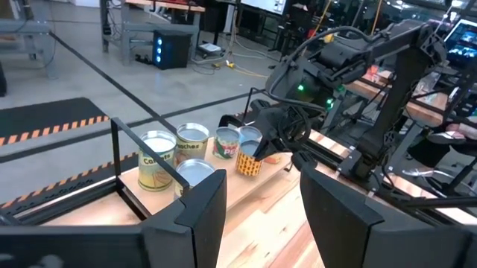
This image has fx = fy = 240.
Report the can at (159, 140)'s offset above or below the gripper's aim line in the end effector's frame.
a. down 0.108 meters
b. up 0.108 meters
a. down 0.108 meters
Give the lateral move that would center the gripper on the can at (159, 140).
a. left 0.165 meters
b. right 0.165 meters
a. left 0.165 meters
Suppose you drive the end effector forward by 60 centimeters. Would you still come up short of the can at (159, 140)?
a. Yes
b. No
b. No
